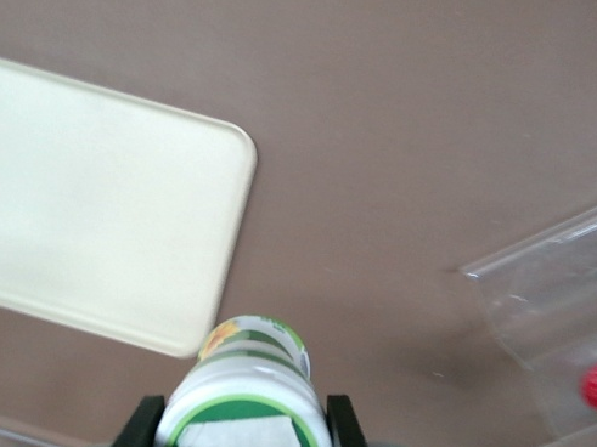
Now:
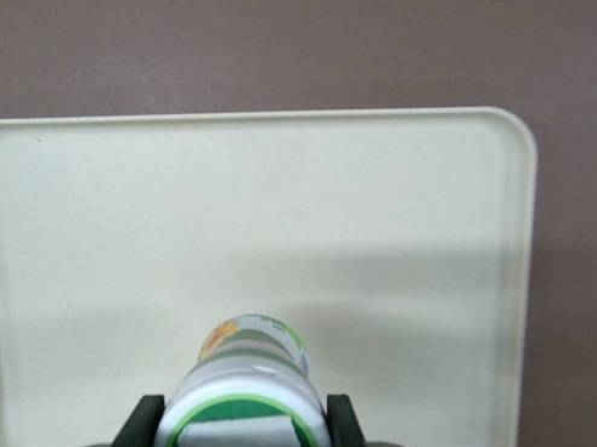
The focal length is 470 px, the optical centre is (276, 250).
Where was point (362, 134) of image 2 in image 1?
[162, 119]
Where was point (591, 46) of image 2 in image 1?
[306, 108]
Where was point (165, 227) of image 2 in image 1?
[33, 140]
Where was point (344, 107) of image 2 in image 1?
[156, 100]
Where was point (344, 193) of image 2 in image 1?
[144, 151]
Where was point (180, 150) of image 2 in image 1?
[53, 95]
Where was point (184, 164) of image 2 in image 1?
[53, 105]
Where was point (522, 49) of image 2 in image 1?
[266, 97]
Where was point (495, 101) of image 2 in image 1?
[244, 123]
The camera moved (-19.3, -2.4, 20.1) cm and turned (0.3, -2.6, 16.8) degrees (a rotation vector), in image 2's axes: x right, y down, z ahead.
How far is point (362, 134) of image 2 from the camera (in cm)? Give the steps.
In image 1: (162, 119)
Lens distortion: small
Corrected for the turn = (162, 119) rotated by (-0.3, 2.6, -16.8) degrees = (152, 158)
Disparity in x = 152 - 362 = -210 px
Pixels from centre = 152 - 276 = -124 px
Depth = (focal length * move right - pixels from centre * move ahead) / disparity = (470 * (-19.3) - (-124) * 20.1) / (-210) = (-9071 - (-2492.4)) / (-210) = -6578.6 / (-210) = 31.3 cm
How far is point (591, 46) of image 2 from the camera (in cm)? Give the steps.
In image 1: (306, 108)
Lens distortion: small
Corrected for the turn = (306, 108) rotated by (-0.3, 2.6, -16.8) degrees = (285, 105)
Disparity in x = 285 - 591 = -306 px
Pixels from centre = 285 - 276 = 9 px
Depth = (focal length * move right - pixels from centre * move ahead) / disparity = (470 * (-19.3) - 9 * 20.1) / (-306) = (-9071 - 180.9) / (-306) = -9251.9 / (-306) = 30.2 cm
